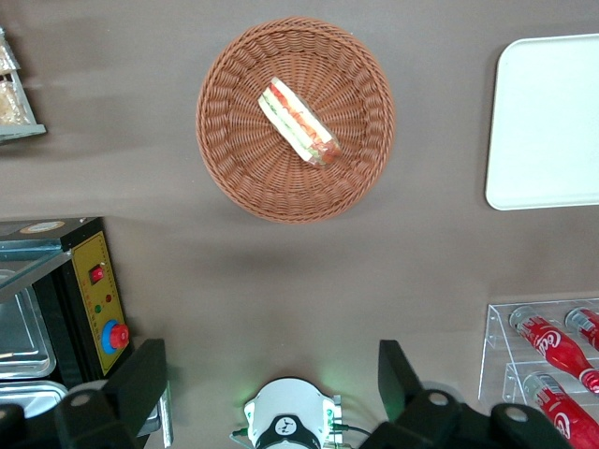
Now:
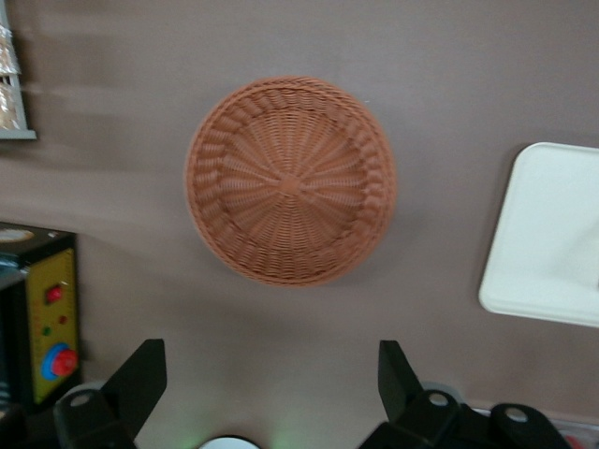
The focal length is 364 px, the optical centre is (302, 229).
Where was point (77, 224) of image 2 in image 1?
[101, 207]
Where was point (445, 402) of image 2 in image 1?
on the gripper
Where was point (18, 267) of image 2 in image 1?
[62, 249]
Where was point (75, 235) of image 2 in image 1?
[102, 218]
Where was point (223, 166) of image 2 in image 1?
[229, 123]
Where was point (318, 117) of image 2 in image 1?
[310, 56]
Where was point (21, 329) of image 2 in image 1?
[78, 307]
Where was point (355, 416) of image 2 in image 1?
[392, 335]
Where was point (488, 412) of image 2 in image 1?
[511, 305]
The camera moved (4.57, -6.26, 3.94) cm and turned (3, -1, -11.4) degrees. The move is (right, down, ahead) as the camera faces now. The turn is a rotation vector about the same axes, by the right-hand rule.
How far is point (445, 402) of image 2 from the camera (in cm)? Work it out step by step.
Match in image 1: it moves with the camera, so can't triangulate
Depth by eye: about 10.1 cm
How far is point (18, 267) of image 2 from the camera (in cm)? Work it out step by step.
Match in image 1: (62, 249)
Lens distortion: small
Without the rotation = (62, 249) rotated by (-3, 1, 11.4) degrees = (70, 221)
Shift in x = 70 - 18 = 52 px
Pixels from centre = 70 - 302 = -232 px
Depth = (focal length * move right - pixels from centre * move ahead) / shift = (364 * 4.57 - (-232) * 3.94) / 52 = (1663.48 - (-914.08)) / 52 = 2577.56 / 52 = 49.6 cm
